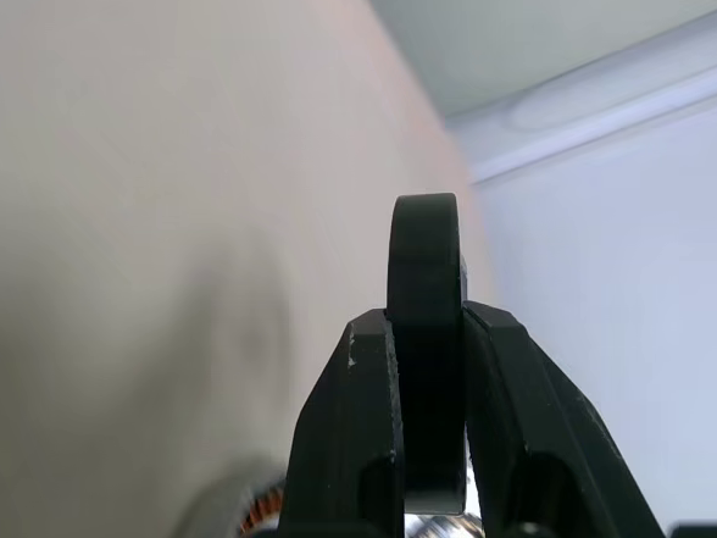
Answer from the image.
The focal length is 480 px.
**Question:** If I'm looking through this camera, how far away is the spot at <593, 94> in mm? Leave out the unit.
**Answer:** 990

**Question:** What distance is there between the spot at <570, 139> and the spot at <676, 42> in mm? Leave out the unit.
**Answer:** 270

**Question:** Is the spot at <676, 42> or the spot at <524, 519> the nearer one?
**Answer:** spot at <524, 519>

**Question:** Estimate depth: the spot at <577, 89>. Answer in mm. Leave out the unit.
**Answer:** 1007

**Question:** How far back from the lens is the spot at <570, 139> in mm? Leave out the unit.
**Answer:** 1008

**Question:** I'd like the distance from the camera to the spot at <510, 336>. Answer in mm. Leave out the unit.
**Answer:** 79

